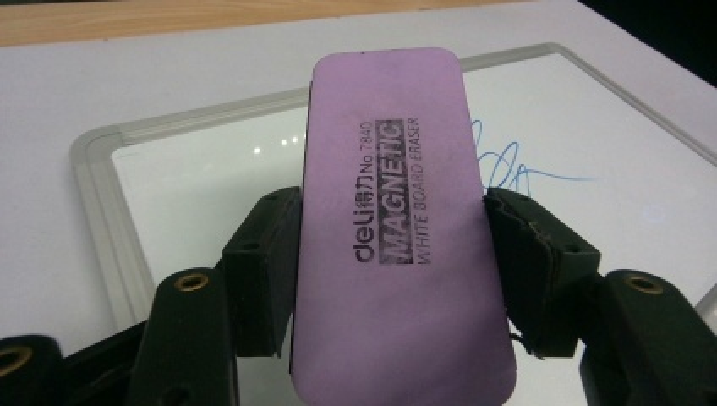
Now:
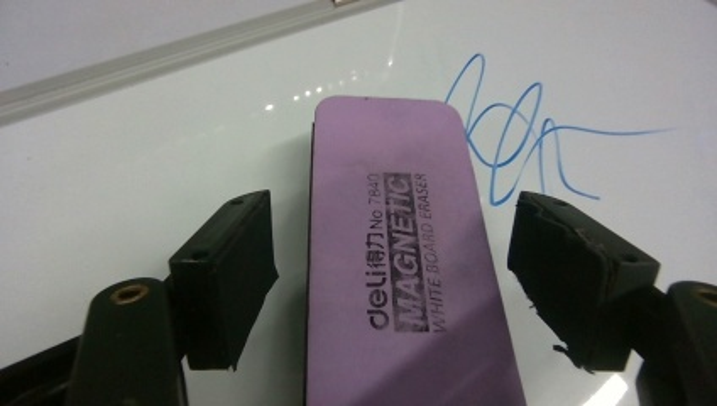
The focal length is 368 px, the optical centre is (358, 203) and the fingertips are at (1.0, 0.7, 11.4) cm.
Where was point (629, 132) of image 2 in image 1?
[573, 178]
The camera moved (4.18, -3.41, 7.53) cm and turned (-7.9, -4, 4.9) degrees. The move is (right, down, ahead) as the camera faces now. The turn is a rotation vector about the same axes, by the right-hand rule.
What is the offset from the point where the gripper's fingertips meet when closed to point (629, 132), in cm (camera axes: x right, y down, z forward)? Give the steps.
In image 1: (573, 178)
Lens distortion: small
With the camera's turn undone = (573, 178) rotated by (7.9, 4, -4.9) degrees = (609, 103)
Parallax in y = 103 - 132 = -29 px
Pixels from centre = 103 - 203 = -100 px
Depth = (focal length * move down - pixels from centre * move ahead) / parallax = (368 * (-3.41) - (-100) * 7.53) / (-29) = (-1254.88 - (-753)) / (-29) = -501.88 / (-29) = 17.3 cm
Right of the camera = (x - centre x) * depth / focal length = (629 - 358) * 17.3 / 368 = 12.7 cm
Down from the camera = (y - centre y) * depth / focal length = (132 - 203) * 17.3 / 368 = -3.3 cm
Offset = (right, down, depth) - fingertips = (12.7, -3.3, 17.3) - (1.0, 0.7, 11.4) = (11.7, -4.0, 5.9) cm
Is that point where the fingertips would close? no
